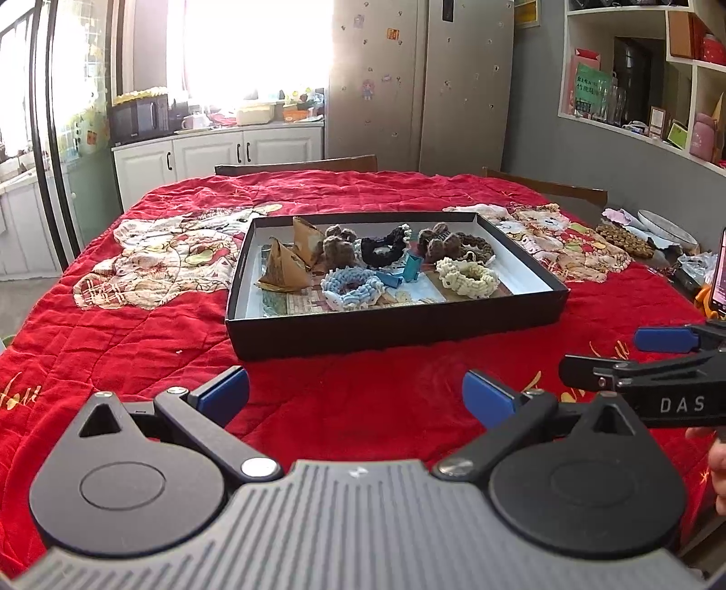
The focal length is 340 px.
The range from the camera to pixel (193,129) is 1713 mm.
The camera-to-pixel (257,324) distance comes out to 244 mm.
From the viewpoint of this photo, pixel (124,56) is 1491 mm away.
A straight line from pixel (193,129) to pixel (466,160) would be 1596 mm long.
